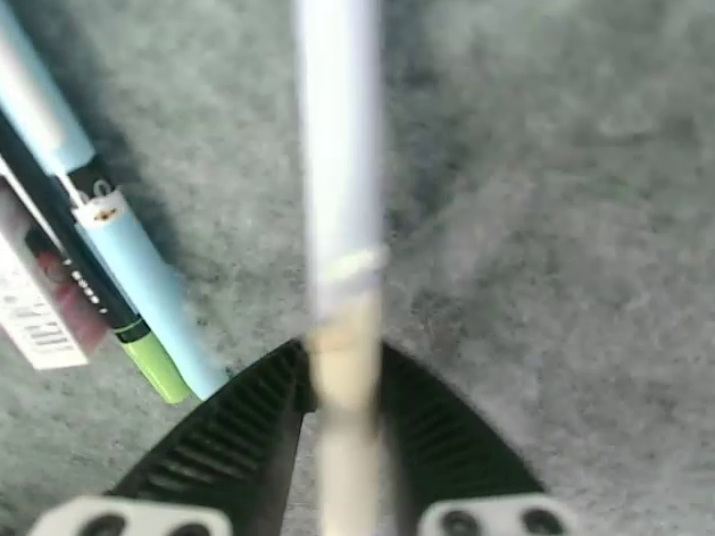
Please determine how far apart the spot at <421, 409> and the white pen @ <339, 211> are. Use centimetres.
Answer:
4.2 centimetres
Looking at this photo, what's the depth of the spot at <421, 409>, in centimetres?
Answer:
10.2 centimetres
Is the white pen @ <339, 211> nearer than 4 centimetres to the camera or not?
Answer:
No
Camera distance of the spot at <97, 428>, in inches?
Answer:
7.0 inches
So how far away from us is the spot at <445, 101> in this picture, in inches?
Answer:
3.9 inches
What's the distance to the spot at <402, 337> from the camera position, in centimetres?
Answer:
13.3 centimetres
